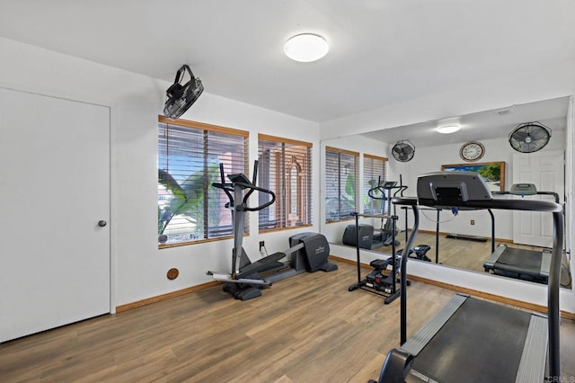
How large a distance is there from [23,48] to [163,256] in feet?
7.29

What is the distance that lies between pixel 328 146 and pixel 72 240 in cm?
378

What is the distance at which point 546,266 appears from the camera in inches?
104

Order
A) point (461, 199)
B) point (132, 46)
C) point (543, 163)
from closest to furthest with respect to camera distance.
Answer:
point (461, 199) < point (132, 46) < point (543, 163)

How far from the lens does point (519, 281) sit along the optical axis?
264 cm

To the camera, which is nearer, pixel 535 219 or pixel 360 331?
pixel 360 331

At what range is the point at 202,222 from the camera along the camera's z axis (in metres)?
3.23

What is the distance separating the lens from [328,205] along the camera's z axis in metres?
4.68

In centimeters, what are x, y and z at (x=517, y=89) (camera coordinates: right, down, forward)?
(243, -107, 269)

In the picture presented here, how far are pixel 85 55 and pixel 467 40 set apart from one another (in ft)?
11.0

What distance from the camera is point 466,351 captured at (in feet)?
5.27

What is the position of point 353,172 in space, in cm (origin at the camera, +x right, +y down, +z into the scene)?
(117, -34, 452)

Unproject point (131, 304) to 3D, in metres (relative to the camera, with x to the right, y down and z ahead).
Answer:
(-1.62, 1.17, 2.65)

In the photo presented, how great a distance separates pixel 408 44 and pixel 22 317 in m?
3.98

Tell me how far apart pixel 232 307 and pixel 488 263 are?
2.87 m

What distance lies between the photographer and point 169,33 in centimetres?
200

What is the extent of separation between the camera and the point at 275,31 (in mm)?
1973

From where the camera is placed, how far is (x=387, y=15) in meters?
1.81

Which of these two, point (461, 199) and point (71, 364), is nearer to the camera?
point (461, 199)

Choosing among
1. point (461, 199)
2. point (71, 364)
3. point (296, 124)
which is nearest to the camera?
point (461, 199)

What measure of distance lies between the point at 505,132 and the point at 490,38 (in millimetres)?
1270

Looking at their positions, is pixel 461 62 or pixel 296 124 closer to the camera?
pixel 461 62

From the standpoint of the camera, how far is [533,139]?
2.71 m
